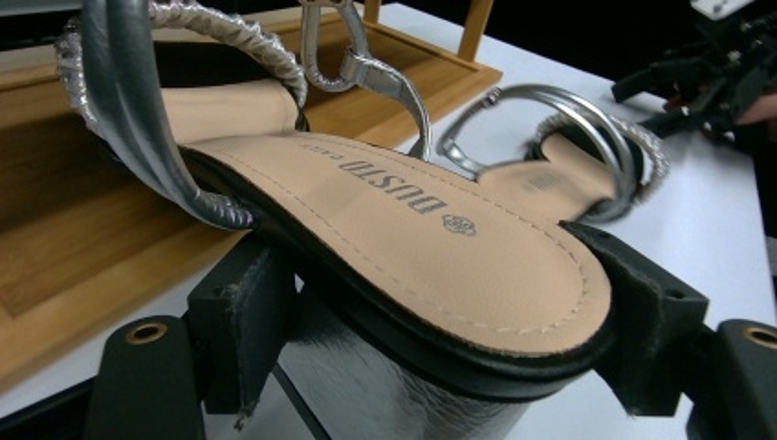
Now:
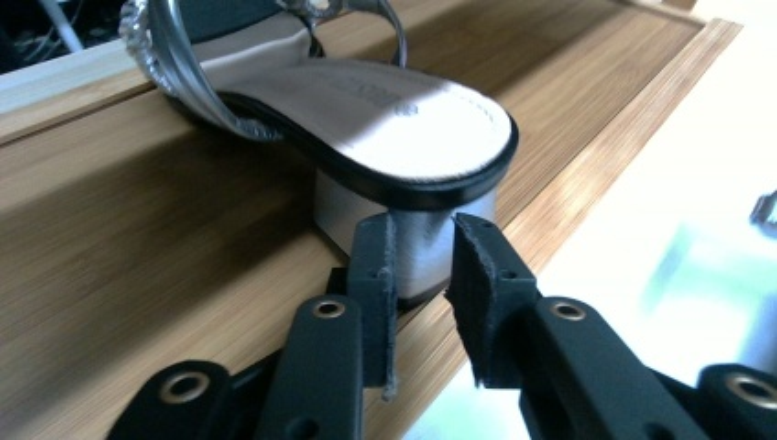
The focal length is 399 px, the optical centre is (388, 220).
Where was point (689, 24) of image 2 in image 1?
[470, 69]
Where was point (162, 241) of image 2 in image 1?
[84, 160]
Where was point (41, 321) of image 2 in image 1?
out of view
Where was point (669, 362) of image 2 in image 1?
hidden
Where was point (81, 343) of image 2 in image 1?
[26, 207]
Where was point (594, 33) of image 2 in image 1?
[408, 69]
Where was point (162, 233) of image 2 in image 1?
[84, 157]
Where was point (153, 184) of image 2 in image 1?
[76, 131]
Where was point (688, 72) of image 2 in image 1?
[457, 94]
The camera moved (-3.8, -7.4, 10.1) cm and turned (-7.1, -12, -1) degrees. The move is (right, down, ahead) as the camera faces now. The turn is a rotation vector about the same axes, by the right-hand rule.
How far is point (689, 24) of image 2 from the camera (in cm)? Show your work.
Same point in image 1: (470, 69)
Lens distortion: small
Without the rotation = (470, 69) rotated by (7.1, 12, 1) degrees = (574, -2)
Shift in x = 574 - 689 = -115 px
Pixels from centre = 574 - 388 = 186 px
Depth = (focal length * move right - pixels from centre * move ahead) / shift = (399 * (-3.8) - 186 * 10.1) / (-115) = (-1516.2 - 1878.6) / (-115) = -3394.8 / (-115) = 29.5 cm
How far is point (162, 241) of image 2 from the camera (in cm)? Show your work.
Same point in image 1: (84, 160)
Lens distortion: small
Without the rotation = (84, 160) rotated by (7.1, 12, 1) degrees = (195, 115)
Shift in y = 115 - 241 = -126 px
Pixels from centre = 115 - 220 = -105 px
Depth = (focal length * move down - pixels from centre * move ahead) / shift = (399 * (-7.4) - (-105) * 10.1) / (-126) = (-2952.6 - (-1060.5)) / (-126) = -1892.1 / (-126) = 15.0 cm
